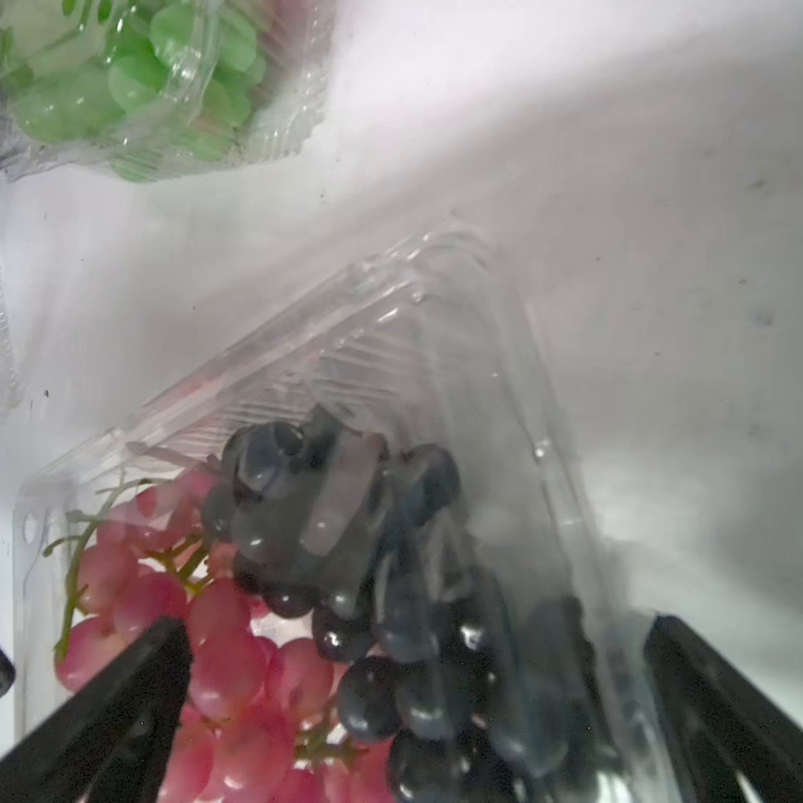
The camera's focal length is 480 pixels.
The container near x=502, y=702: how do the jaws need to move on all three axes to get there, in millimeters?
17 mm right, 18 mm down, 0 mm forward.
